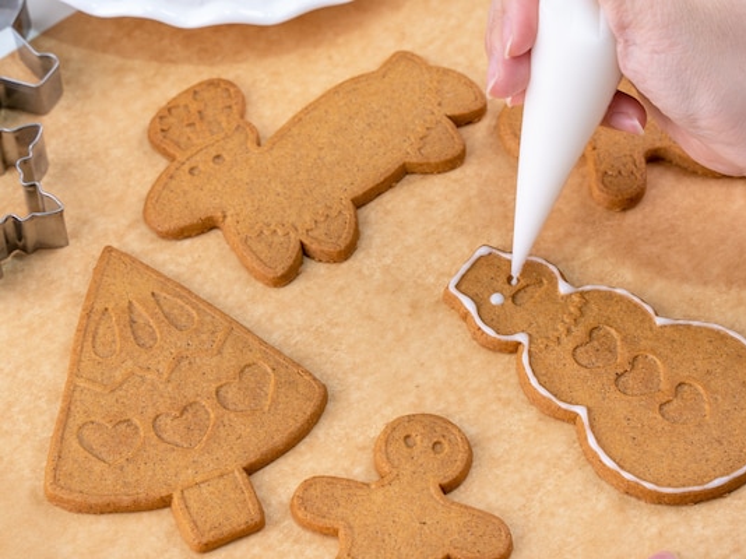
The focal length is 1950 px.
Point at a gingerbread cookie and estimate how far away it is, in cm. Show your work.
Position in the image: (303, 161)
Edges: (144, 211), (485, 105)
Size in the image = √((485 − 144)² + (211 − 105)²) = 357 px
True size ≈ 9.7 cm
Depth = focal length × true size / size in the image = 1950 × 9.7 / 357 = 53.0 cm
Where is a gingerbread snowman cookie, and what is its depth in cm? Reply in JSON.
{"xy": [627, 379], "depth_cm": 48.3}
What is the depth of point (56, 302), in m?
0.50
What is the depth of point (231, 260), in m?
0.51
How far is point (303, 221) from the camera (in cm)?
51.4
